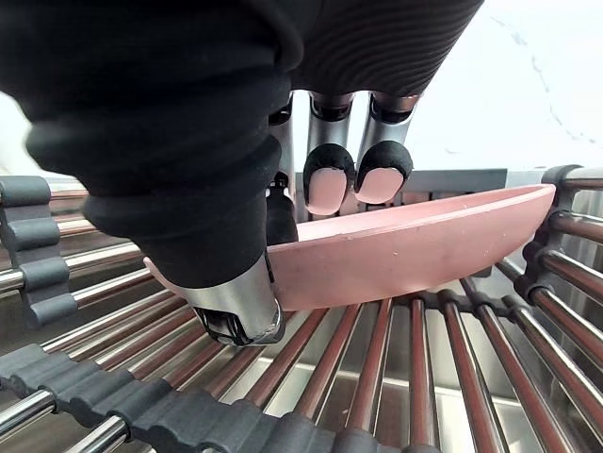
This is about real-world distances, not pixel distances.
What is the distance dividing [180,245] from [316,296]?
58 millimetres

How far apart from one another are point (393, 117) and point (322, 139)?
29 mm

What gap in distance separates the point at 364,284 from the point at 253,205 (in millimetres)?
56

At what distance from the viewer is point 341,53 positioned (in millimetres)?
66

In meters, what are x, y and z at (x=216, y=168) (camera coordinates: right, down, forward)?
(-0.014, -0.013, 0.052)

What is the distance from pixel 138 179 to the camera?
4.8cm

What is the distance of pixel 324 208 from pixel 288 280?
1.82 inches

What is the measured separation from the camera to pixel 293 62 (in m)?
0.056

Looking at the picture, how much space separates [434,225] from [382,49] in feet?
0.175

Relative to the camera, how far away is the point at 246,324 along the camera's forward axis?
0.089 meters

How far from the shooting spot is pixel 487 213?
3.75 inches

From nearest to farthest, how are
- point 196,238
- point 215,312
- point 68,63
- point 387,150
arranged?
1. point 68,63
2. point 196,238
3. point 215,312
4. point 387,150

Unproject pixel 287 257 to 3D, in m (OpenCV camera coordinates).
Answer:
(-0.002, 0.006, 0.093)

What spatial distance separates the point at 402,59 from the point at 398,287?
2.82 inches

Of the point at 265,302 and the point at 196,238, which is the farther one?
the point at 265,302

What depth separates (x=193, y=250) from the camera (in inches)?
2.45

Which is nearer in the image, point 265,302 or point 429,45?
point 429,45

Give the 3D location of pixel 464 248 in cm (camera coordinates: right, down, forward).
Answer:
(6.0, 0.3, 10.0)

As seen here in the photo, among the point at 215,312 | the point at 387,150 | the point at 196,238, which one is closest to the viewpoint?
the point at 196,238

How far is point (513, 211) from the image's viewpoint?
0.099 metres

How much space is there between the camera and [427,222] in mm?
91

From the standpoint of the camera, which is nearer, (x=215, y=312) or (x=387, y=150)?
(x=215, y=312)

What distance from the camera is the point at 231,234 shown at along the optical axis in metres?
0.063
